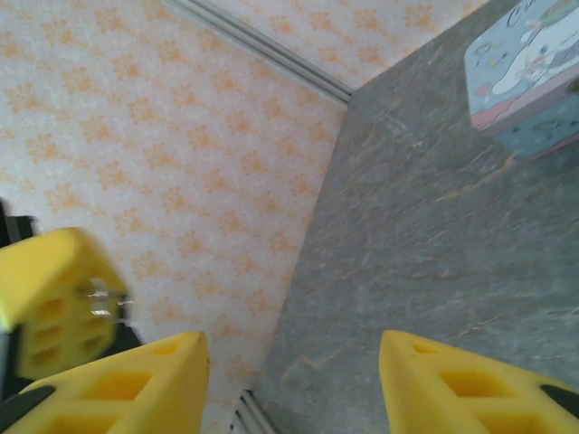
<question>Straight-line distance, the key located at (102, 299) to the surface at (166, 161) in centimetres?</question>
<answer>61.0 centimeters.</answer>
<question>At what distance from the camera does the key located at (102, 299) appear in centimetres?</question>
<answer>15.5 centimeters.</answer>
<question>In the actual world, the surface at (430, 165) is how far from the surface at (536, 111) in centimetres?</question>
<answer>19.3 centimeters.</answer>
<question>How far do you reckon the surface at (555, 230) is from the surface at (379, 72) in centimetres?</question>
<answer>57.3 centimeters.</answer>
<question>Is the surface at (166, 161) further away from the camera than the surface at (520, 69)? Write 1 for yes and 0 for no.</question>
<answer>1</answer>
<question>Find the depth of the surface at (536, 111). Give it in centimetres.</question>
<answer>29.7 centimeters.</answer>
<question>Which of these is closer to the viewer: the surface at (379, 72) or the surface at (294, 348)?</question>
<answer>The surface at (294, 348).</answer>
